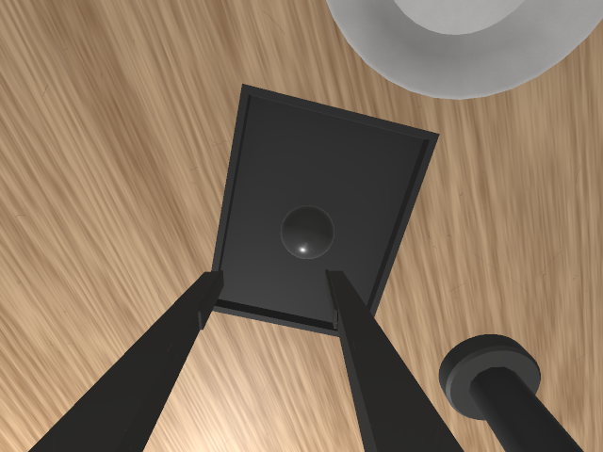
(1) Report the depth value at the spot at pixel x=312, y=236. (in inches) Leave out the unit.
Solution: 9.0
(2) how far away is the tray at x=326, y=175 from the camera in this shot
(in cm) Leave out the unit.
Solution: 25.6
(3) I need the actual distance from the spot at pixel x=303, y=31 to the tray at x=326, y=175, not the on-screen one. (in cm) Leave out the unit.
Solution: 10.6
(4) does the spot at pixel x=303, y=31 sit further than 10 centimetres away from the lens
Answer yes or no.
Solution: yes
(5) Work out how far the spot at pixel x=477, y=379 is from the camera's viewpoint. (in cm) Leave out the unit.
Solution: 29.2
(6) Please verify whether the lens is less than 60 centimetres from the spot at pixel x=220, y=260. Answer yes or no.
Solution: yes
